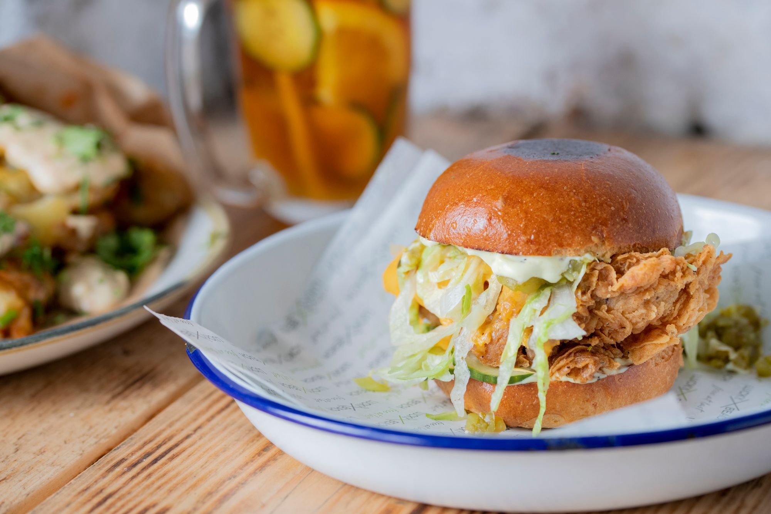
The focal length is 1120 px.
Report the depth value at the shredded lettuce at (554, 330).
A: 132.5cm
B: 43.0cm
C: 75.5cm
B
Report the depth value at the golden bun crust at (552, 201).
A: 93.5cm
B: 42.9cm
B
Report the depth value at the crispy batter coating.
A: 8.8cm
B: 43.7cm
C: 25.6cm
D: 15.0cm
B
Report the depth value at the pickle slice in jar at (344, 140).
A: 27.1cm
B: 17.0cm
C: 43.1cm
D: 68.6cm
D
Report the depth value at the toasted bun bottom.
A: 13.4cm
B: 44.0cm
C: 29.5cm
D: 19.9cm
B
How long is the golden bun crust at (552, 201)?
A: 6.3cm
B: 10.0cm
B
